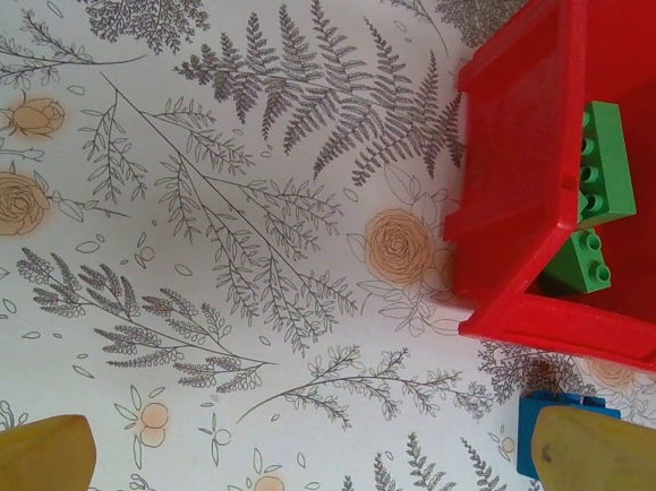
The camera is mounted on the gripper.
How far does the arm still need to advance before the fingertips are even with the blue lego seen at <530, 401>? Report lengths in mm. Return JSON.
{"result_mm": 105}
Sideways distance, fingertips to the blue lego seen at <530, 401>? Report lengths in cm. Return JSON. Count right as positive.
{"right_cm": 11.5}
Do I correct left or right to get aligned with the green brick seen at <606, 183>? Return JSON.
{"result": "right"}
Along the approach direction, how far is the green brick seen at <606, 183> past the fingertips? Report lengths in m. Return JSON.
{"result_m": 0.159}
